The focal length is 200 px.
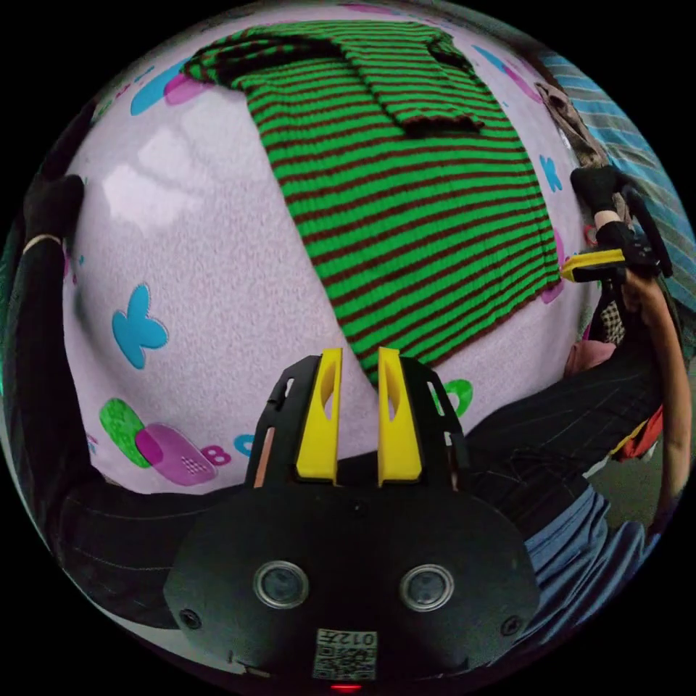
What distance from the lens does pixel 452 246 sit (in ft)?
0.459

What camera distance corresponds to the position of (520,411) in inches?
9.39

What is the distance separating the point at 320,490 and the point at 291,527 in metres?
0.014

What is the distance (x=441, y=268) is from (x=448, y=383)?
0.128 meters

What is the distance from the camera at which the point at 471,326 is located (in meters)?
0.177

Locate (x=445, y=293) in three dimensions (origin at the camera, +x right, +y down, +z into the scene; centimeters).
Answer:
(8.0, -5.1, 15.6)

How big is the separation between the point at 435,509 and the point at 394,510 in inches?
0.47

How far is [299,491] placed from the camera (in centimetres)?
5.0

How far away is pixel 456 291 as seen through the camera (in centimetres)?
15.6

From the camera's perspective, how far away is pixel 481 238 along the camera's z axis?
14.1cm

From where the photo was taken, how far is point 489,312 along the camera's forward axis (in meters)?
0.174

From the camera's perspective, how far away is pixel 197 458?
0.181 meters

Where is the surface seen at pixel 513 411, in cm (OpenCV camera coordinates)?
(24.5, 8.6, 24.0)

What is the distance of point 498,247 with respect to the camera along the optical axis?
0.148 m

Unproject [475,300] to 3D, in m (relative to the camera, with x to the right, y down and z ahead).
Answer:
(0.117, -0.050, 0.165)
